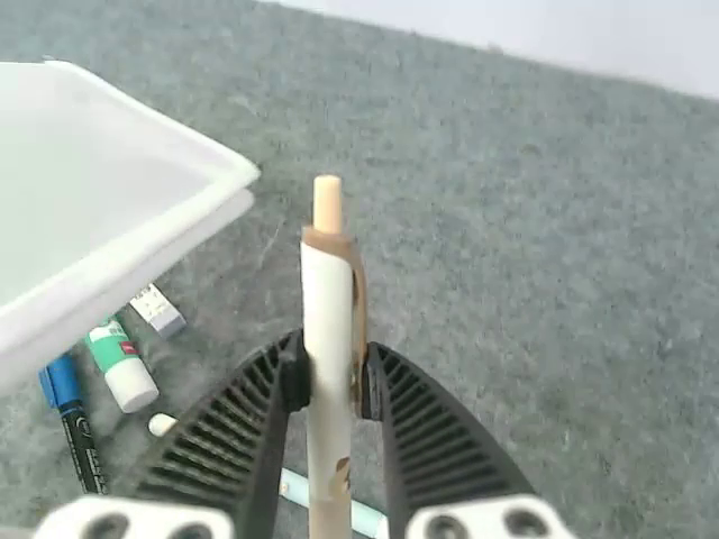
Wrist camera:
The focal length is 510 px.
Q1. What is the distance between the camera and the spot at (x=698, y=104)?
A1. 42.2 cm.

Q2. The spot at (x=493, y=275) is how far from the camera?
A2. 32.4 cm.

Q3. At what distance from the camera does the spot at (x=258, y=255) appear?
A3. 33.4 cm.

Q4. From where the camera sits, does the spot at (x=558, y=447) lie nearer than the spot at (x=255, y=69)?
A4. Yes.

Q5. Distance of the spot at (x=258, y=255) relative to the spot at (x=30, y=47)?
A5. 34.5 cm.

